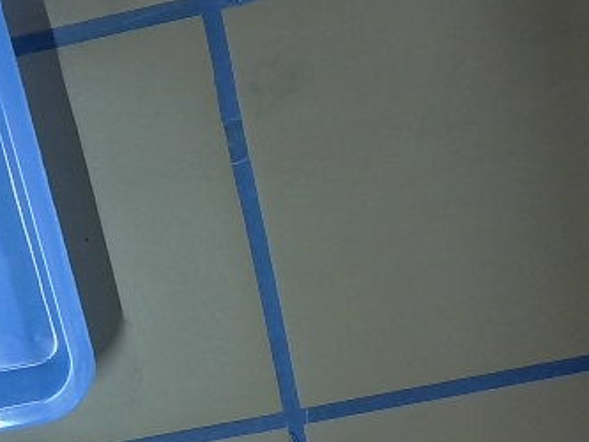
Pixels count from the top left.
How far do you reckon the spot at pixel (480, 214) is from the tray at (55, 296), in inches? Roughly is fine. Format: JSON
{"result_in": 9}
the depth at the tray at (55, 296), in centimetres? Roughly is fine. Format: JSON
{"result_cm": 42}
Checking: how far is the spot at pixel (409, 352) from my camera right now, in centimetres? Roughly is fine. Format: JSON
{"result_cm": 48}
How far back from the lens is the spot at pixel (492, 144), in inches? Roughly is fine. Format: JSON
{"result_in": 18}
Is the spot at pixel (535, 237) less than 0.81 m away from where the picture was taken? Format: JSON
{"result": true}
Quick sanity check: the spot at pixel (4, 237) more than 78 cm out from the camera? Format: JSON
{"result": false}
